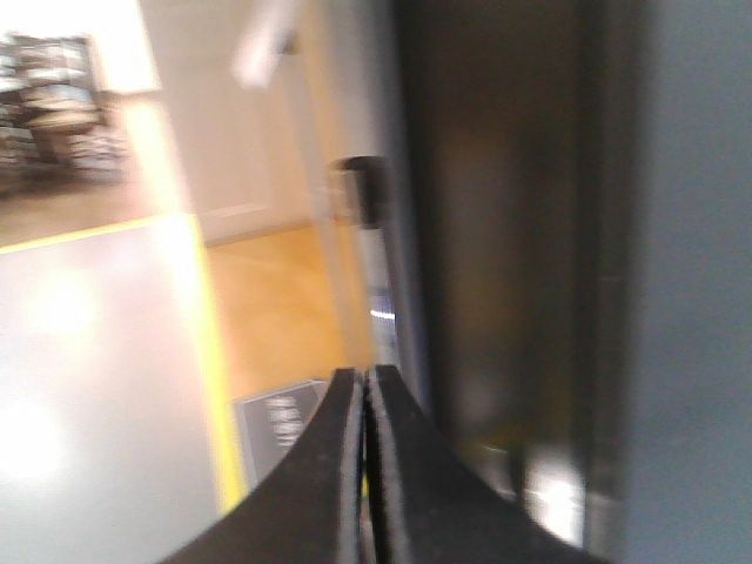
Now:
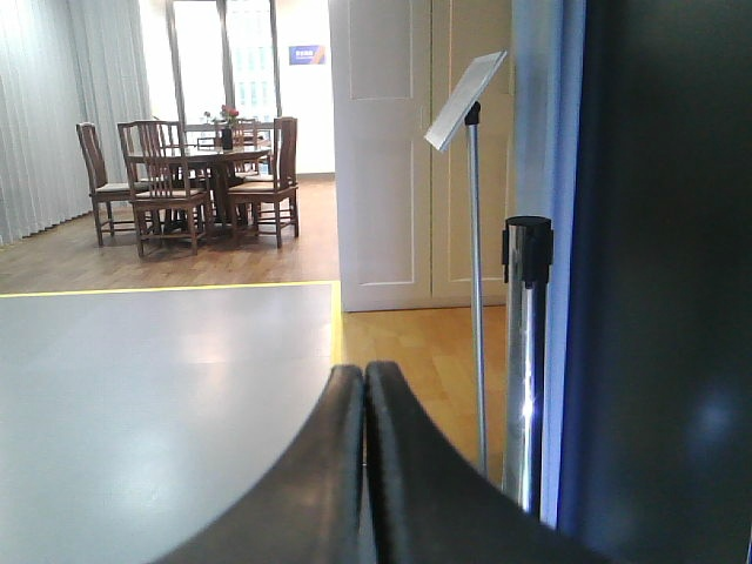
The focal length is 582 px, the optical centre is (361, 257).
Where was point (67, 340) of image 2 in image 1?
out of view
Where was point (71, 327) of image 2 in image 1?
out of view
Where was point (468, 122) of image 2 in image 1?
[287, 51]
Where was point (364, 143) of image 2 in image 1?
[186, 64]
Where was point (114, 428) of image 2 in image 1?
out of view
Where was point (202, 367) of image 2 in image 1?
[55, 336]
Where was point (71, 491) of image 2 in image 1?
out of view
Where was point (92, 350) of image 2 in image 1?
out of view
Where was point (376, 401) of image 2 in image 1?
on the gripper
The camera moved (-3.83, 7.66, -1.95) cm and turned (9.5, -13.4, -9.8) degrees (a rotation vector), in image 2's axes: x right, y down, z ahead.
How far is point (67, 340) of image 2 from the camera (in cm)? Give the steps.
Same point in image 1: out of view, so can't triangulate
Estimated depth ≈ 283.4 cm
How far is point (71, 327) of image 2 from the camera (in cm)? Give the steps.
Same point in image 1: out of view, so can't triangulate
Estimated depth ≈ 299.2 cm
